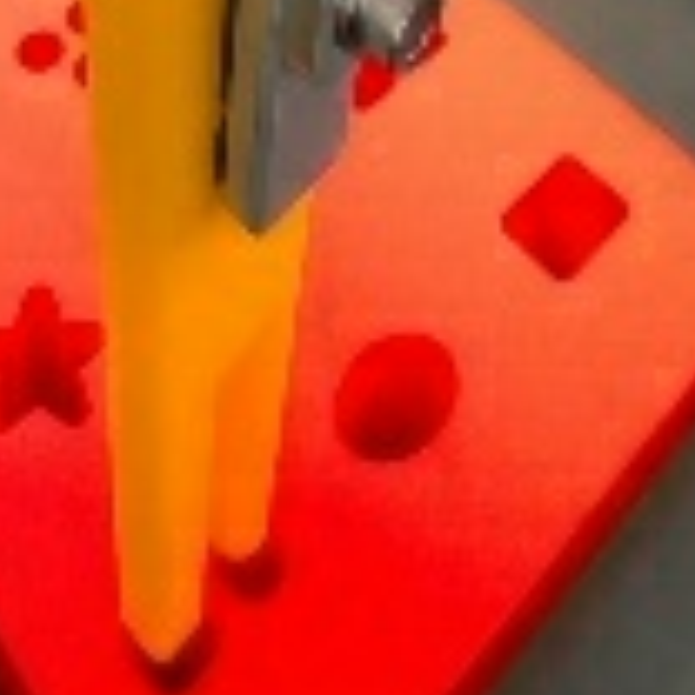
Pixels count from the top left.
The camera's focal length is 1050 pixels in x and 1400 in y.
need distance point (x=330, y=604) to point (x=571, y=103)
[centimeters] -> Estimated: 15.8 cm.
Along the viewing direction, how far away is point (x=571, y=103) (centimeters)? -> Looks like 34.4 cm.
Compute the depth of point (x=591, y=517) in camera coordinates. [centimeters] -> Approximately 28.3 cm.
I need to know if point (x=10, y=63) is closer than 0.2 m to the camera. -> no
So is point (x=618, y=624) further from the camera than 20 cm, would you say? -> yes
